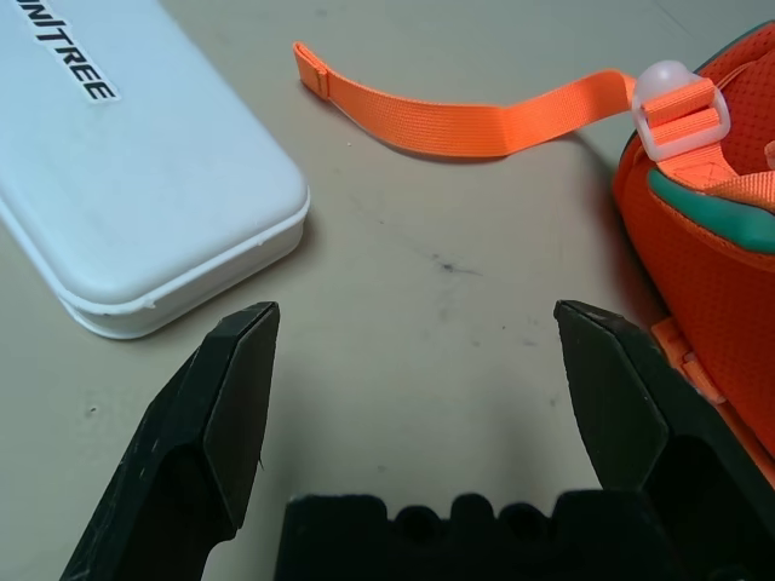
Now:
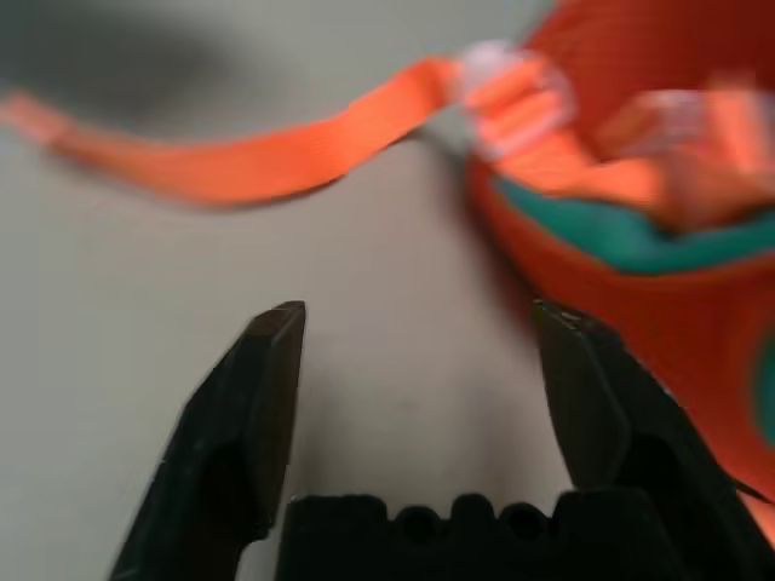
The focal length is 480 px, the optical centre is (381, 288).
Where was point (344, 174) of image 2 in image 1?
[507, 155]
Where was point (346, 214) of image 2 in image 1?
[503, 186]
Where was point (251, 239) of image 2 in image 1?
[425, 183]
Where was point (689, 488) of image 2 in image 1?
on the gripper
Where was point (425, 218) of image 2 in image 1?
[568, 208]
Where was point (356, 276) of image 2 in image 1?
[501, 236]
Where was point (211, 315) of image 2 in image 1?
[387, 230]
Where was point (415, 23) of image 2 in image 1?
[594, 44]
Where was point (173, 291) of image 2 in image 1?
[363, 204]
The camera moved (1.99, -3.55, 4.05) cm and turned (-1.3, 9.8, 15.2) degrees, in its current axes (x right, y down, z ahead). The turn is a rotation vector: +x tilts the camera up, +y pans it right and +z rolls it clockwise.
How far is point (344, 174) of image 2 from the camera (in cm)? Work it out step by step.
Match in image 1: (507, 155)
Lens distortion: small
With the camera's turn undone = (507, 155) rotated by (1.3, -9.8, -15.2) degrees = (384, 129)
Disparity in y = 129 - 174 = -45 px
Pixels from centre = 129 - 288 = -159 px
Depth = (focal length × move down - pixels from centre × move ahead) / disparity = (480 × (-3.55) - (-159) × 4.05) / (-45) = (-1704 - (-643.95)) / (-45) = -1060.05 / (-45) = 23.6 cm
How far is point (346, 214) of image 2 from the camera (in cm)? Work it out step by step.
Match in image 1: (503, 186)
Lens distortion: small
With the camera's turn undone = (503, 186) rotated by (1.3, -9.8, -15.2) degrees = (388, 160)
Disparity in y = 160 - 214 = -54 px
Pixels from centre = 160 - 288 = -128 px
Depth = (focal length × move down - pixels from centre × move ahead) / disparity = (480 × (-3.55) - (-128) × 4.05) / (-54) = (-1704 - (-518.4)) / (-54) = -1185.6 / (-54) = 22.0 cm
